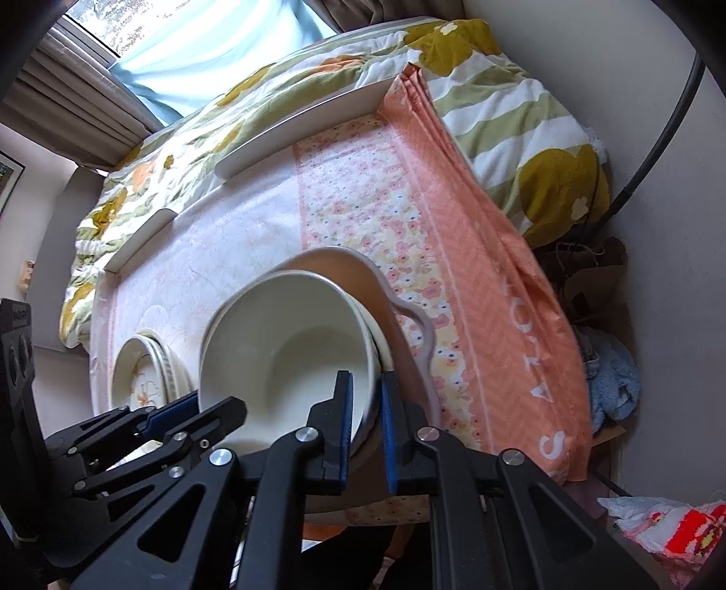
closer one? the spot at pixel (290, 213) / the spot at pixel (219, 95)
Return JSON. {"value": "spot at pixel (290, 213)"}
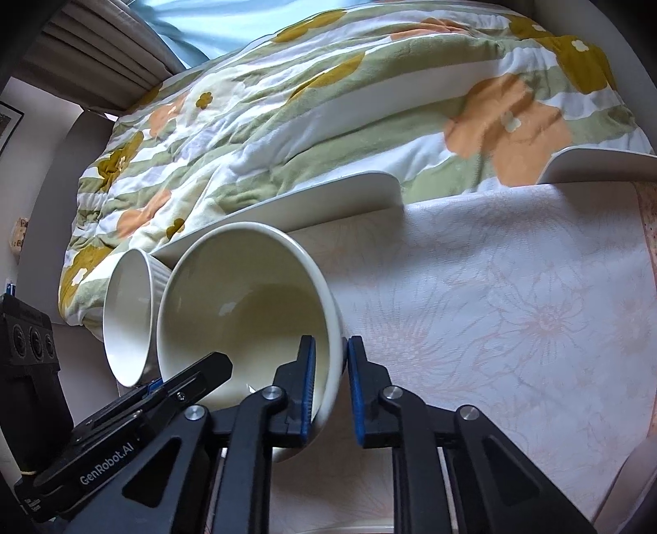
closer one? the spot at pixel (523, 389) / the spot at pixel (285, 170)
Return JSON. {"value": "spot at pixel (523, 389)"}
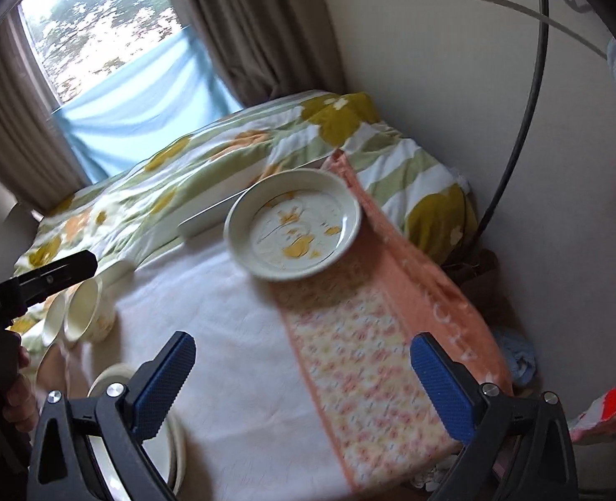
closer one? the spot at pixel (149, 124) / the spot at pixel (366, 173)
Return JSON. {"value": "spot at pixel (366, 173)"}
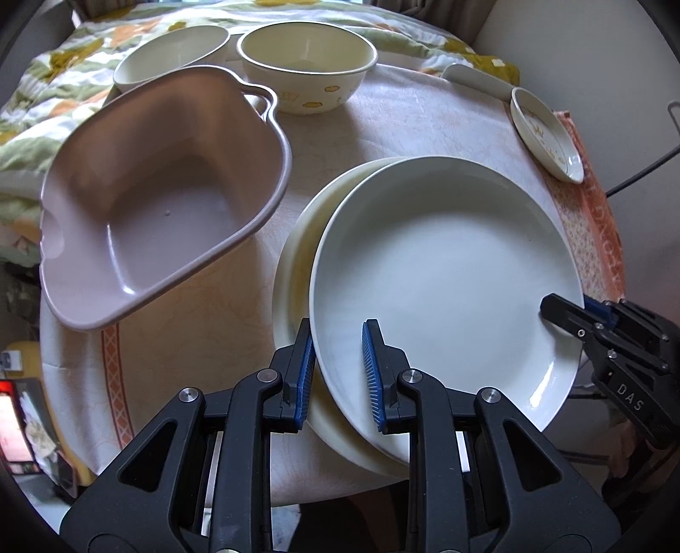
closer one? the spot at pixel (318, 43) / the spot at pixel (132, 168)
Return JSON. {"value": "spot at pixel (132, 168)"}
